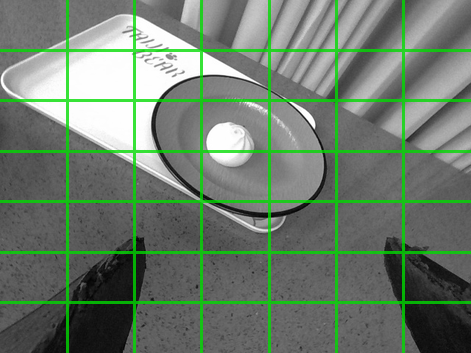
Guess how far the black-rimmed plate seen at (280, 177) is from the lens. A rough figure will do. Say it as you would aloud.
Thirty-six centimetres.

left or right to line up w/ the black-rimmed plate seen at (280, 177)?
Right.

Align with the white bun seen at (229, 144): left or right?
Left.

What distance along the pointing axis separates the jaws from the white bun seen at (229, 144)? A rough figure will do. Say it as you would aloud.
Twenty-three centimetres.

